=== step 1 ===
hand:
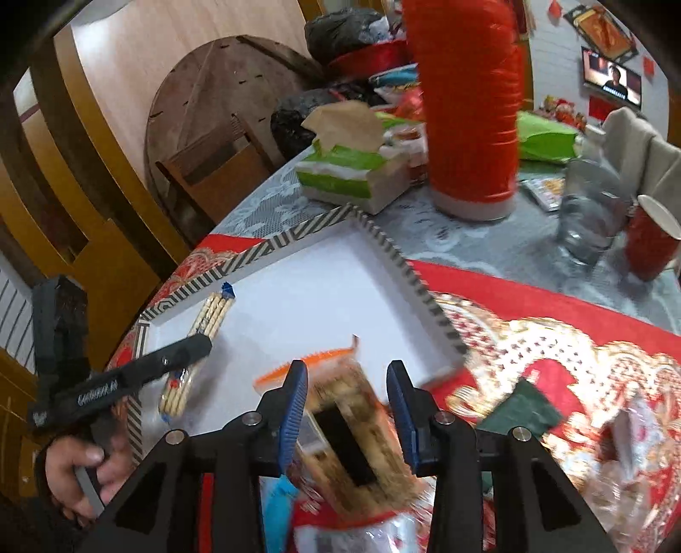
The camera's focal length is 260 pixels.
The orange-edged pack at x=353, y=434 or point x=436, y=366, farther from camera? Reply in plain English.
Given the orange-edged pack at x=353, y=434 and point x=436, y=366, the farther one from the lens is point x=436, y=366.
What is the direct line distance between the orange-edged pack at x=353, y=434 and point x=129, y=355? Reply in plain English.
The distance from the orange-edged pack at x=353, y=434 to point x=129, y=355 is 389 mm.
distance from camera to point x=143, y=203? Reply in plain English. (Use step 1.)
Judging by eye, point x=143, y=203 is 613 mm from the camera.
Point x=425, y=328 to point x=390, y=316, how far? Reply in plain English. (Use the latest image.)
The distance separating point x=425, y=328 and point x=390, y=316 is roughly 34 mm.
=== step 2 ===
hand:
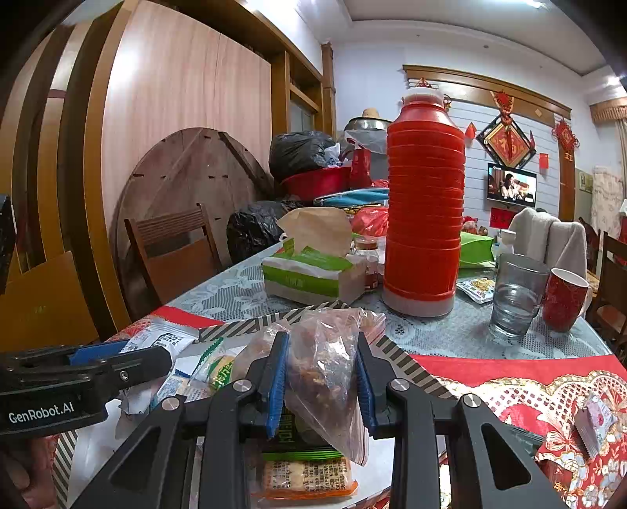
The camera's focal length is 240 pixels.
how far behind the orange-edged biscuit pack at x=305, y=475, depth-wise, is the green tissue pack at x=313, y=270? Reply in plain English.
The distance from the camera to the green tissue pack at x=313, y=270 minus the distance to the orange-edged biscuit pack at x=305, y=475 comes out to 245 mm.
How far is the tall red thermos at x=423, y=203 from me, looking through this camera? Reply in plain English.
The range from the camera to the tall red thermos at x=423, y=203 is 298 mm.
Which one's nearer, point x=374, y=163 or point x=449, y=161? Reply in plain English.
Out of point x=374, y=163 and point x=449, y=161, closest to the camera is point x=449, y=161.
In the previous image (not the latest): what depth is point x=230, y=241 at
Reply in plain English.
Seen from the camera, point x=230, y=241 lies at a depth of 406 mm.
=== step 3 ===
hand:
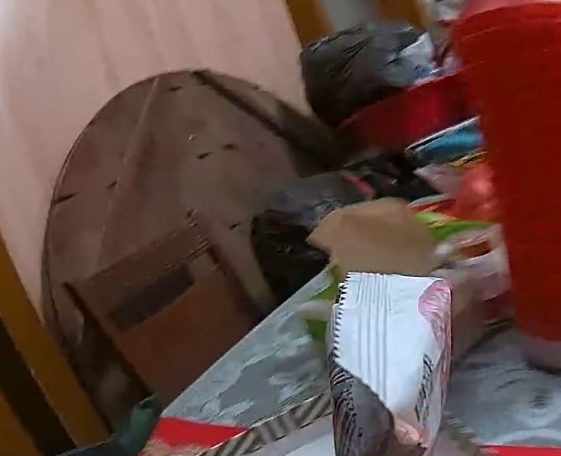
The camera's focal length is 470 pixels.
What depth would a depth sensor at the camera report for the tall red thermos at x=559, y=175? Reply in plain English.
The range from the camera to the tall red thermos at x=559, y=175 is 290 mm.
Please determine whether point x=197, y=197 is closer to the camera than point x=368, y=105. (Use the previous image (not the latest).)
Yes.
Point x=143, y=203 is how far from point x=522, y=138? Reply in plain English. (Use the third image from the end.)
Point x=522, y=138 and point x=143, y=203 sit about 996 mm from each other.
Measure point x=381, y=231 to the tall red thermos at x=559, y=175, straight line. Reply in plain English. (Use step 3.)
The actual distance between point x=381, y=231 and the tall red thermos at x=559, y=175 is close to 173 mm.
